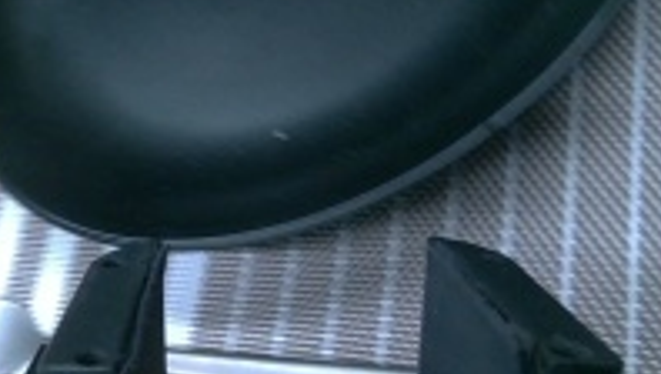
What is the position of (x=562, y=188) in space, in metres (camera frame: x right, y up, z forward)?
(0.051, -0.001, 0.172)

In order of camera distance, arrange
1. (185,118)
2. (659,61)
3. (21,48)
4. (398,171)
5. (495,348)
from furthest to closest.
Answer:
1. (21,48)
2. (185,118)
3. (659,61)
4. (398,171)
5. (495,348)

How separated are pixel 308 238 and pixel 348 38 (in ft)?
0.18

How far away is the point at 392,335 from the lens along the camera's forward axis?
0.17 m

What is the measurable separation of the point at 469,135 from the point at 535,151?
0.111ft

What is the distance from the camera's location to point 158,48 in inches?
8.53

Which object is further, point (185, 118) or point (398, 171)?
point (185, 118)

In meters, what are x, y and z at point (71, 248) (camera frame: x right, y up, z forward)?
(-0.077, -0.018, 0.208)

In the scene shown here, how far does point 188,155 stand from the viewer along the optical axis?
196mm

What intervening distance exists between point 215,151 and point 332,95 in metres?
0.03

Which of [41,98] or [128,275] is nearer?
[128,275]

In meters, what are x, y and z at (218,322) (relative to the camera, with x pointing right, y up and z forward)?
(-0.029, -0.035, 0.183)

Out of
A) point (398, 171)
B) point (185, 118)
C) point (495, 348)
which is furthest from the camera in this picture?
point (185, 118)

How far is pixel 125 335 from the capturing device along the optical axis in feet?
0.25

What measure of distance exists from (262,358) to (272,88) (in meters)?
0.07

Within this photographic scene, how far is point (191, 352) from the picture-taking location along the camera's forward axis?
7.11 inches

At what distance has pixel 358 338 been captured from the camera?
0.560ft

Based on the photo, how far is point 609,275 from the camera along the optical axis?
161mm

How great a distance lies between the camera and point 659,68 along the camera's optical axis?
0.18 meters

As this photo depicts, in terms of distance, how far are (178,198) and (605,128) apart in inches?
3.99

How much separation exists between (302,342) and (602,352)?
0.11 meters

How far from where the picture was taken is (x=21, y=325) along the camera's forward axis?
20.2 cm
